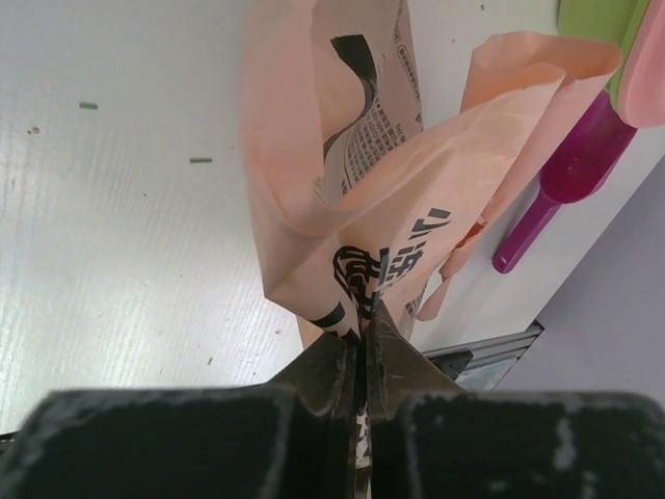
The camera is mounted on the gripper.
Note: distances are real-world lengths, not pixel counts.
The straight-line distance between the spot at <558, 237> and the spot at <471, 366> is 249 mm.
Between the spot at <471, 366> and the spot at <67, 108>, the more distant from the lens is the spot at <471, 366>.
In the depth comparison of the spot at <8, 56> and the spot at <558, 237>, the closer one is the spot at <8, 56>.
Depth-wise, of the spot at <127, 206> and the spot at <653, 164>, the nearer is the spot at <127, 206>.
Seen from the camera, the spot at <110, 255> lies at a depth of 268 mm.
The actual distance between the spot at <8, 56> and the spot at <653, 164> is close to 704 mm.
